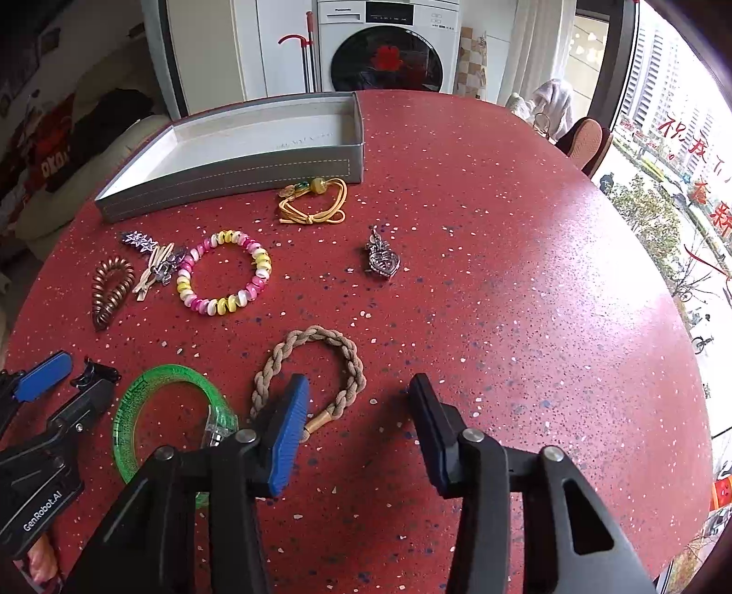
Query: Would you say the point at (x=316, y=363) lies more than 7 centimeters from where the camera is? Yes or no?
Result: Yes.
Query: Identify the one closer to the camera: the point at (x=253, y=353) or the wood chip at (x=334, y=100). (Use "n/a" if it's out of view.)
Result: n/a
Query: The grey tray at (x=227, y=177) further away than the point at (x=161, y=293)? Yes or no? (Use "n/a" if it's out of view.)
Result: Yes.
